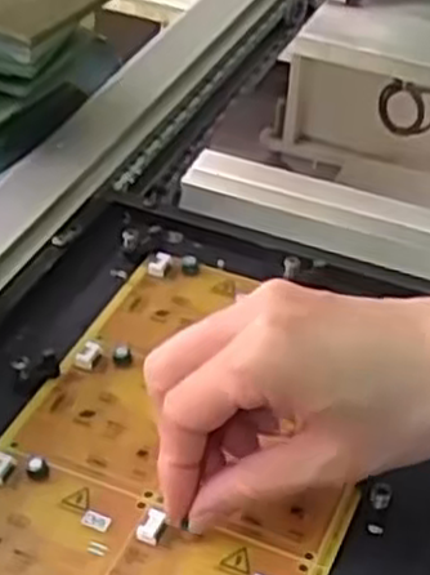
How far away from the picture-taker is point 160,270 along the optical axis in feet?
1.507

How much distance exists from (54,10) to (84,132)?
6.5 cm

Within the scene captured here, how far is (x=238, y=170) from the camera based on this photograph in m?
1.029

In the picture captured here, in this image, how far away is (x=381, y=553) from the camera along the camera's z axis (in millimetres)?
341

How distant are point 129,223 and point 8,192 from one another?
65 mm

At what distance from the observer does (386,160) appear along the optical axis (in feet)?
5.874

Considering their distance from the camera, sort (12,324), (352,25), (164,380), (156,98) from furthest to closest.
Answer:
(352,25) → (156,98) → (12,324) → (164,380)

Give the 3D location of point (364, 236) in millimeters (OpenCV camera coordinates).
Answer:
(156, -51, 976)

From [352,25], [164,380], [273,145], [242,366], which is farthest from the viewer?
[273,145]

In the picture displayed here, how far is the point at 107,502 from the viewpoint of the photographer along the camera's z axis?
35.1cm

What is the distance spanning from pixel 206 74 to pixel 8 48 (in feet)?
0.519

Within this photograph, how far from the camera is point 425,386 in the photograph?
302 millimetres

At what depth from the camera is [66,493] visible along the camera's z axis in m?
0.355

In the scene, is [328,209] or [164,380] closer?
[164,380]

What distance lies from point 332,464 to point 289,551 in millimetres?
52

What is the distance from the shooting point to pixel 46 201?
19.17 inches

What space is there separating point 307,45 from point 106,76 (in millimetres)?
360

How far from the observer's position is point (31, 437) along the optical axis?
0.376 meters

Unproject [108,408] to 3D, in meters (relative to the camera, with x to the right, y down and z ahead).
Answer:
(-0.045, 0.051, 0.390)

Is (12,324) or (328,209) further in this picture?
(328,209)

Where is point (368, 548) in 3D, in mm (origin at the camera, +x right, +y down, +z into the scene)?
(59, 99, 341)

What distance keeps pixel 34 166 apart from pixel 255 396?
25.6 centimetres

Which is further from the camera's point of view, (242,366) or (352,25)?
(352,25)
